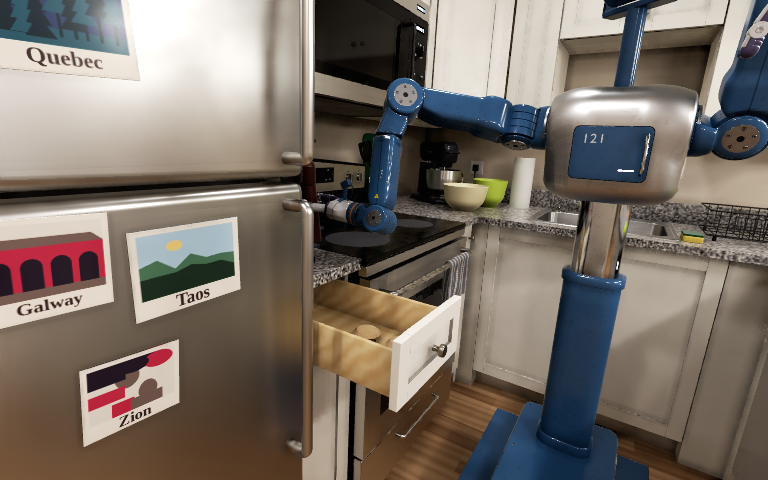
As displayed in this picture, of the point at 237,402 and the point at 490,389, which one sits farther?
the point at 490,389

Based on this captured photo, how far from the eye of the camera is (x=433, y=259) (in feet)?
4.75

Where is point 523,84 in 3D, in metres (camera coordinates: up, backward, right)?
(0.778, -1.957, 0.698)

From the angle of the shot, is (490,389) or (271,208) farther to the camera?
(490,389)

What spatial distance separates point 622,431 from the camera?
5.883 ft

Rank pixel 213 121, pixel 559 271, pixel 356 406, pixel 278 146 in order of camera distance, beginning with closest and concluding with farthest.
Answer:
pixel 213 121 → pixel 278 146 → pixel 356 406 → pixel 559 271

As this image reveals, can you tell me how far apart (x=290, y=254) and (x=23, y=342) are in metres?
0.38

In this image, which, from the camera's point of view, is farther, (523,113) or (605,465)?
(605,465)

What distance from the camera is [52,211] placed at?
41.6 cm

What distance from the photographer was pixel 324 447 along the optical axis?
115.1 cm

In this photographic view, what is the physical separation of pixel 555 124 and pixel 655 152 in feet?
0.71

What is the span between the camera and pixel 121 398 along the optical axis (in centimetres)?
50.5

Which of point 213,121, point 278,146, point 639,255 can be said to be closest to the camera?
point 213,121

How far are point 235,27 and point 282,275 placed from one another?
40.1cm

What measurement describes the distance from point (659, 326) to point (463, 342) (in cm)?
87.3

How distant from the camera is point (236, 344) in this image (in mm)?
652

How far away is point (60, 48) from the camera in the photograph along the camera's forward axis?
0.40 m

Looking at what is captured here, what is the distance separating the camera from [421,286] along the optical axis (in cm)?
139.8

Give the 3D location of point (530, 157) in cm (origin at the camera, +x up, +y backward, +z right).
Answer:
(48.6, -230.1, 86.2)

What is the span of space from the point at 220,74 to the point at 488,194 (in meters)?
1.76

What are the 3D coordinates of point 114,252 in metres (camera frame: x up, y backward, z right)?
(-0.015, -0.472, -0.325)

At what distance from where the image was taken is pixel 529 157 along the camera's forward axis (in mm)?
2304

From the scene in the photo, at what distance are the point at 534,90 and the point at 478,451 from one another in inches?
64.51
